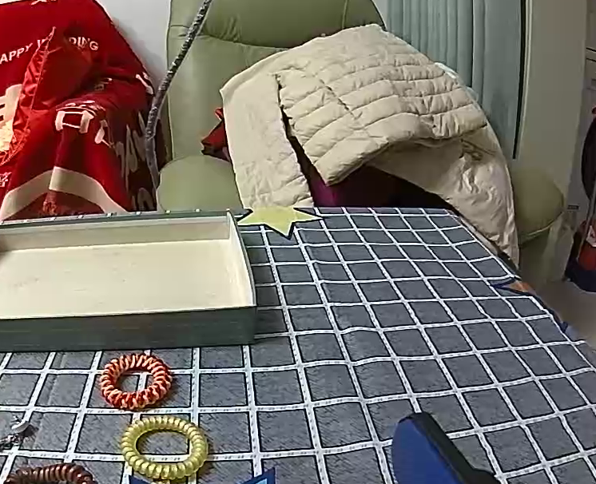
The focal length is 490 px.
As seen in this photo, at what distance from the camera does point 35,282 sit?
44.4cm

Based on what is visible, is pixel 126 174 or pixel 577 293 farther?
pixel 577 293

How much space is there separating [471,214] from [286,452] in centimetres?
72.1

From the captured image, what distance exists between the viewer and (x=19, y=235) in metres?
0.507

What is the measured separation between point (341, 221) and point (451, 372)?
0.992 feet

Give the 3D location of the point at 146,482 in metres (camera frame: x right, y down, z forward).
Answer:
(-0.083, 0.140, 0.251)

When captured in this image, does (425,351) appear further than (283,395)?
Yes

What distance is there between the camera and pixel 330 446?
0.961 feet

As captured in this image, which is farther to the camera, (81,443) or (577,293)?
(577,293)

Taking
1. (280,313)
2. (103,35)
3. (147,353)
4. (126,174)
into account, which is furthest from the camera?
(103,35)

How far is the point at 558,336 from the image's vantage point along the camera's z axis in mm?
424

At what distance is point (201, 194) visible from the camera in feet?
2.883

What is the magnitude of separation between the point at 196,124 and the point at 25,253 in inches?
33.03

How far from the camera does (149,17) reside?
1725mm

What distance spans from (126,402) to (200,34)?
128.5 centimetres

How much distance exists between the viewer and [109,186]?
1051 mm

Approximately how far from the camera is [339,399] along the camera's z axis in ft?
1.086

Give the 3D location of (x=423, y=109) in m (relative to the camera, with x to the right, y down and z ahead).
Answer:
(0.243, -0.247, 0.882)

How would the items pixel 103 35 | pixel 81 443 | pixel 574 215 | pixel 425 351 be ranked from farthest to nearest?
pixel 574 215, pixel 103 35, pixel 425 351, pixel 81 443

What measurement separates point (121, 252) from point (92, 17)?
1.412 meters

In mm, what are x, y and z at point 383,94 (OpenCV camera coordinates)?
(161, -260, 845)

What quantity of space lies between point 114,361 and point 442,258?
15.14 inches

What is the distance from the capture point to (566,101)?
4.470ft
